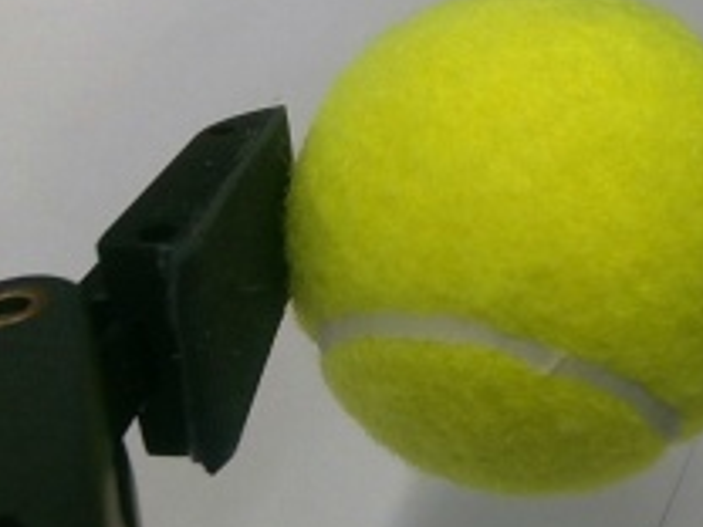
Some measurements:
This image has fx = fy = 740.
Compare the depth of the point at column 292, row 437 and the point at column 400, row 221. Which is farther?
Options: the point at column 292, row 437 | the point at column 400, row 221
the point at column 292, row 437
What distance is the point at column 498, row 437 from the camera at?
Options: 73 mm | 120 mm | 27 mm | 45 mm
73 mm
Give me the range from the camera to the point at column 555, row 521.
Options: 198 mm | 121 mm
198 mm
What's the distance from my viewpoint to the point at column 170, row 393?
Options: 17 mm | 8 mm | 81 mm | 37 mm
81 mm
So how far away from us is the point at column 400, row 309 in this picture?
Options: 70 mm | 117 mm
70 mm
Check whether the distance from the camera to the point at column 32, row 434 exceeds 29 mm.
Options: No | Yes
Yes
